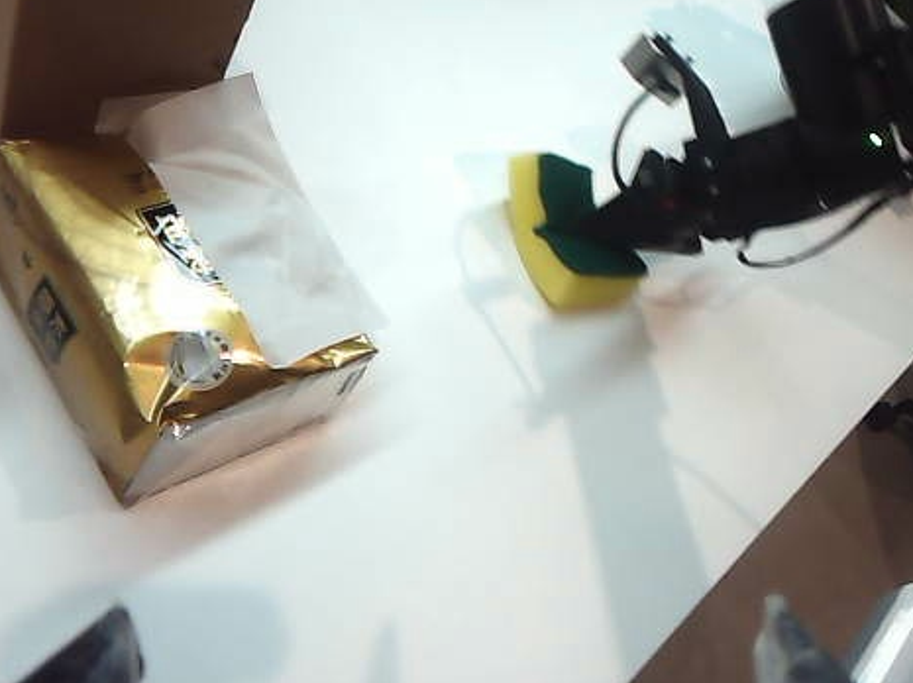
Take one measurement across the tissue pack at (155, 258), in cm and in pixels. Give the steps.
Actual span ≈ 13.9 cm
Edge pixels: (92, 140), (258, 448)
Apparent span = √((258 − 92)² + (448 − 140)²) = 350 px
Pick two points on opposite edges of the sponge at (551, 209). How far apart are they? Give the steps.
Actual span ≈ 10.9 cm
Edge pixels: (520, 156), (607, 305)
Apparent span = √((607 − 520)² + (305 − 156)²) = 173 px
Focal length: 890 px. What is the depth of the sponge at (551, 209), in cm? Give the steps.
Distance from the camera = focal length × actual span ÷ apparent span = 890 × 10.9 ÷ 173 = 56.1 cm
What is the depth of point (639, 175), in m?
0.532
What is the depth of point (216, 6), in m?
0.352
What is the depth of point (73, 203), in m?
0.332
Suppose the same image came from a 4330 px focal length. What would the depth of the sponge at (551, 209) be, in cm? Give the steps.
Distance from the camera = focal length × actual span ÷ apparent span = 4330 × 10.9 ÷ 173 = 272.8 cm
